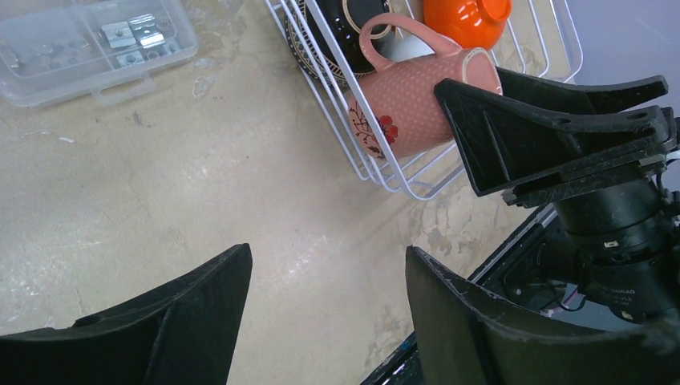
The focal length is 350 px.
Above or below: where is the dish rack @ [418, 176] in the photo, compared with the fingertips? above
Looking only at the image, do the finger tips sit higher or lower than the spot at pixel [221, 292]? higher
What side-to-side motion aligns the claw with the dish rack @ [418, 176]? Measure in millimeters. 102 mm right
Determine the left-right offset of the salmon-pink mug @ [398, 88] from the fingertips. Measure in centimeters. 4.8 cm right
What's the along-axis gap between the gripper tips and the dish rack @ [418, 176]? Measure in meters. 0.233 m
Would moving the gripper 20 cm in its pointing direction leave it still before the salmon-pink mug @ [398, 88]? no
